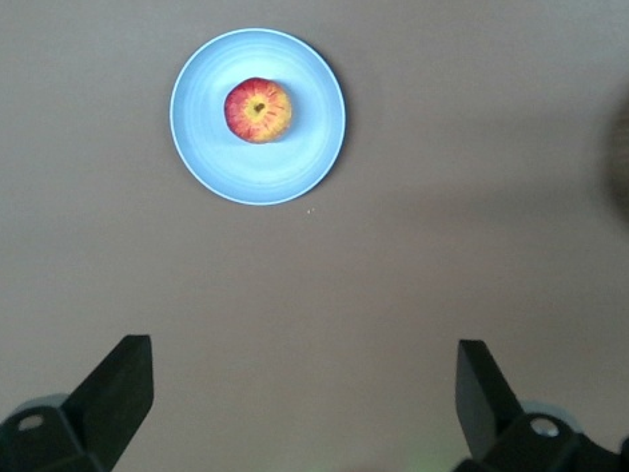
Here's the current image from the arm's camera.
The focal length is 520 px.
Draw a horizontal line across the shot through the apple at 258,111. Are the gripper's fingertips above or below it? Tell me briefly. In the shot, the gripper's fingertips are below the apple at 258,111.
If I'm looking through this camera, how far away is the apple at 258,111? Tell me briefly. 54.7 cm from the camera.
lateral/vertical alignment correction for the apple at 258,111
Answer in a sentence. Move 7.5 cm to the left and 9.4 cm up to align with the apple at 258,111.
